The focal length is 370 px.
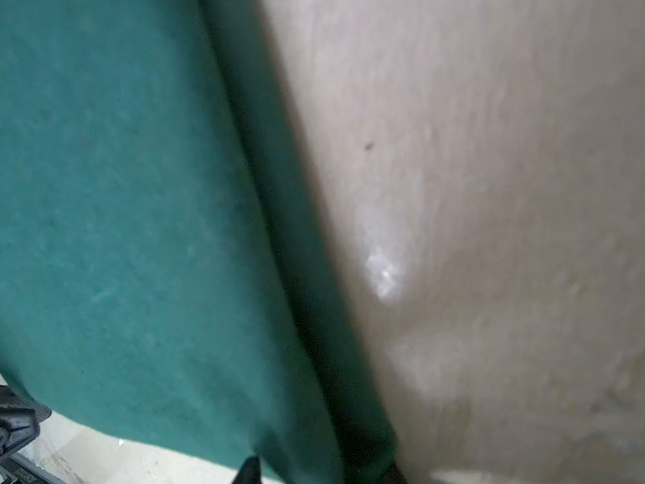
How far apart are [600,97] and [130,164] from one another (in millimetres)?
70

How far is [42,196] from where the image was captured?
80 millimetres

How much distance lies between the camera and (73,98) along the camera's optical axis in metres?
0.07

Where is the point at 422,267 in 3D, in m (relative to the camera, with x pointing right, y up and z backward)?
(0.018, -0.004, -0.066)

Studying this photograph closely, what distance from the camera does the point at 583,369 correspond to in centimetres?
5.9

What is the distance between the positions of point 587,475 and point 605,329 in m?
0.03

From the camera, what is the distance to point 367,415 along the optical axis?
0.09m

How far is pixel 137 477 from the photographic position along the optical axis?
197 mm

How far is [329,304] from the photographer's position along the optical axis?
0.263 feet

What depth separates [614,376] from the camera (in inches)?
2.25

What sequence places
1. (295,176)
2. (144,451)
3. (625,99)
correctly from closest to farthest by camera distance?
1. (625,99)
2. (295,176)
3. (144,451)

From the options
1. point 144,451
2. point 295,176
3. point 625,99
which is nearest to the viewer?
point 625,99

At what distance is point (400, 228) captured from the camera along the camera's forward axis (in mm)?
65

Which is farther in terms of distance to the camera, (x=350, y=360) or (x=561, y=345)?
(x=350, y=360)

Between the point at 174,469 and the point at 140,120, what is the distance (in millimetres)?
159

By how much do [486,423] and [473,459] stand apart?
1.1cm

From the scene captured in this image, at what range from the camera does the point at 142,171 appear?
66mm

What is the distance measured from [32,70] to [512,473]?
11.5 centimetres

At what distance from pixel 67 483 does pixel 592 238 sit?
1.302 ft

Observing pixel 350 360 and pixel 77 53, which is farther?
pixel 350 360

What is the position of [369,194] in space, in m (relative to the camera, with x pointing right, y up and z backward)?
(0.008, 0.008, -0.065)

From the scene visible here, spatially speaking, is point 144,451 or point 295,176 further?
point 144,451

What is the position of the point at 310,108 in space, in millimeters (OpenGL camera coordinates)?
(-2, 20, -63)
